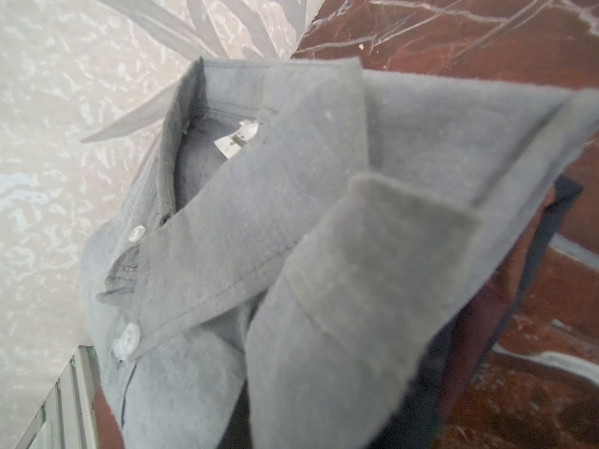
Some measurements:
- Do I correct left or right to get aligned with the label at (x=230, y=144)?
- Left, judging by the image.
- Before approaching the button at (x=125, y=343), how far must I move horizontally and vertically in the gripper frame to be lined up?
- Move 7.6 cm left and 2.3 cm down.
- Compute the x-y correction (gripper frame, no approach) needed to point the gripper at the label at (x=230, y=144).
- Move the gripper 2.5 cm left and 6.0 cm up.
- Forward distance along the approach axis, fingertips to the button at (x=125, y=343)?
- 3.1 cm more.
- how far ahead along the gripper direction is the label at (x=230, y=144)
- 10.0 cm along the approach axis.
